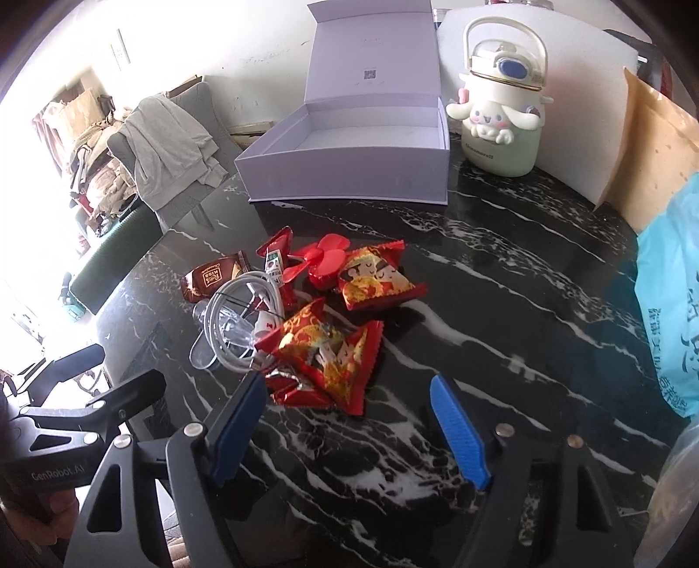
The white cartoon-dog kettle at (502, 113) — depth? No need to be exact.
Depth: 18 centimeters.
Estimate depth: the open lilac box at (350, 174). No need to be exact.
I'd estimate 24 centimeters.
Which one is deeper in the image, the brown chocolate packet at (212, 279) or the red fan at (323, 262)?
The more distant is the brown chocolate packet.
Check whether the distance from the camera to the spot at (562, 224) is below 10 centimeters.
No.
